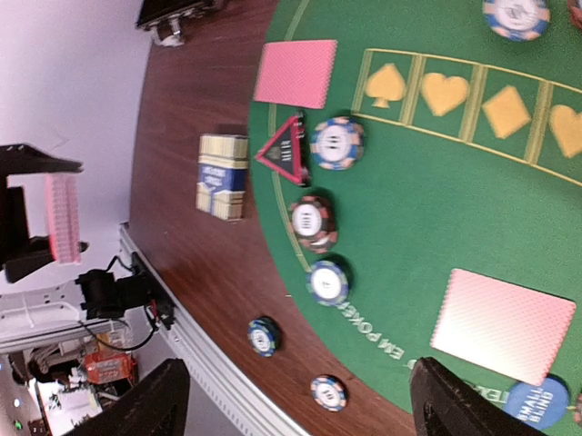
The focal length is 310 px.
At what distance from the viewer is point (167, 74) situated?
0.45m

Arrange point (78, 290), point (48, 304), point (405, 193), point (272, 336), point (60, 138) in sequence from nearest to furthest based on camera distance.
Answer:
point (405, 193)
point (272, 336)
point (48, 304)
point (78, 290)
point (60, 138)

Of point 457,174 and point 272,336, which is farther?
point 272,336

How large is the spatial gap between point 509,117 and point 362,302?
17.5 cm

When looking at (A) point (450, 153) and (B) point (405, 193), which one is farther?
(B) point (405, 193)

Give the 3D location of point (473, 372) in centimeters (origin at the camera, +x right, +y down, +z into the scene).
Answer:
(12.8, 11.3, 17.7)

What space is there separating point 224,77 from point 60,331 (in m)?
0.77

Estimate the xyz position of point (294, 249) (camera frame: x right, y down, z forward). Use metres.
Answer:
(-0.001, 0.031, 0.286)

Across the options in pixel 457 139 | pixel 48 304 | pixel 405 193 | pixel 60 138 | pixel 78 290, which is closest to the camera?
pixel 457 139

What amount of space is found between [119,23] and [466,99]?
64.4 cm

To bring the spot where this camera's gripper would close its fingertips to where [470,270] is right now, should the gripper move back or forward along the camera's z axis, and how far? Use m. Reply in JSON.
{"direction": "forward", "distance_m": 0.087}

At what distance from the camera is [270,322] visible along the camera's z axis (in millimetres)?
320

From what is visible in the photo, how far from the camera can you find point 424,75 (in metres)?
0.19

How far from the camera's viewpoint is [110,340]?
0.73 metres

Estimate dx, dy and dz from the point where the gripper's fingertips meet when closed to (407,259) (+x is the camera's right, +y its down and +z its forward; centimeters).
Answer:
(7.9, -2.3, 11.9)

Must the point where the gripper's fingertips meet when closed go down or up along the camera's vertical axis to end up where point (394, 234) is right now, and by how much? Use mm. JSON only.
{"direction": "up", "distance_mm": 41}

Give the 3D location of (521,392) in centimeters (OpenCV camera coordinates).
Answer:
(15.6, 12.2, 14.8)

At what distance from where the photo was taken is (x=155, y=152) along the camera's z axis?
1.612 feet

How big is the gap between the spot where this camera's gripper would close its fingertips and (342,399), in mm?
208

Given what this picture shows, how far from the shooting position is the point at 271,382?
1.101 ft

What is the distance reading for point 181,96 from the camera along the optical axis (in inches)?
16.42

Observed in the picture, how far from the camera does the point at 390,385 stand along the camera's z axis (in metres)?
0.23

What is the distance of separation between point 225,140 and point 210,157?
0.04 meters

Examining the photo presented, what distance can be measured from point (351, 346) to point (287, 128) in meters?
0.20

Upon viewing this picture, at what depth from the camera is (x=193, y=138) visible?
0.40 m

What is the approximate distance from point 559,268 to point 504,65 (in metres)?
0.13
